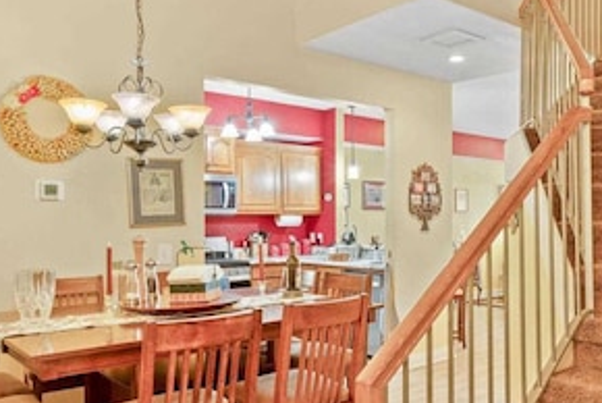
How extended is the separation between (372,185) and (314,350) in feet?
20.9

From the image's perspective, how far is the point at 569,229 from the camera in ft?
8.54

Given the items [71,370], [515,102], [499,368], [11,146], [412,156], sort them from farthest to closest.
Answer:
[515,102] > [412,156] > [499,368] > [11,146] > [71,370]

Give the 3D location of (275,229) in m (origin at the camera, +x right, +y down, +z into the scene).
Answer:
(-0.30, 0.38, 7.93)

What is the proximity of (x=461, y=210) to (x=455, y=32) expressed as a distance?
625 cm

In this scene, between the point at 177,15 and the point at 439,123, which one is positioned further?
the point at 439,123

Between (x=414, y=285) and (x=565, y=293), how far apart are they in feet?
10.1

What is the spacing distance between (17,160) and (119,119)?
82 cm

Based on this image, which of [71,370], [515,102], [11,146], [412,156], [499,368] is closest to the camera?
[71,370]

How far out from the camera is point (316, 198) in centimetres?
799

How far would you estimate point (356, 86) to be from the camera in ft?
16.1

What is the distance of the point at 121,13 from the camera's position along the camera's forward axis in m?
3.84

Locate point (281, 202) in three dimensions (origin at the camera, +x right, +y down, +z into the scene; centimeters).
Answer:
(-20, 1, 761)

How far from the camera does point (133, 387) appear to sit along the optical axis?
9.78 ft

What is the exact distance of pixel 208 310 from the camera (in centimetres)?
295

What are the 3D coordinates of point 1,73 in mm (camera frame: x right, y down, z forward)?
(-1636, -714, 3512)

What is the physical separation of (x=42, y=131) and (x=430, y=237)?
133 inches

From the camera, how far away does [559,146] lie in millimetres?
2207

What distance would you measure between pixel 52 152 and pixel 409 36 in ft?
8.27

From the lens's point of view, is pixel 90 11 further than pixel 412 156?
No

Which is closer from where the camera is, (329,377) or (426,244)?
(329,377)

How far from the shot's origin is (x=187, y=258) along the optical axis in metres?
3.65

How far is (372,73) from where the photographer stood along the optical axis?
5.03 metres
